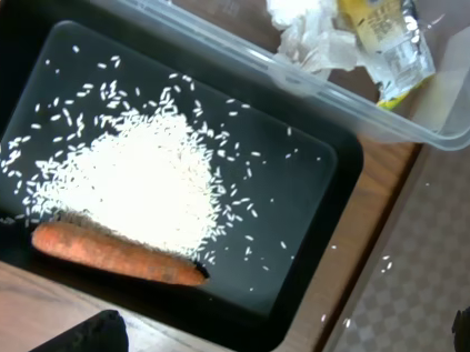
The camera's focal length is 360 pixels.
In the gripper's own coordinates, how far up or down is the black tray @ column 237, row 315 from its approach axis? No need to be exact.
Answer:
It's 15 centimeters down.
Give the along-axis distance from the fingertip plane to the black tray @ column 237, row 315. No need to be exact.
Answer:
16 centimeters ahead.
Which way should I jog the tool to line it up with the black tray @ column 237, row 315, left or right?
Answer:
Left, that's it.
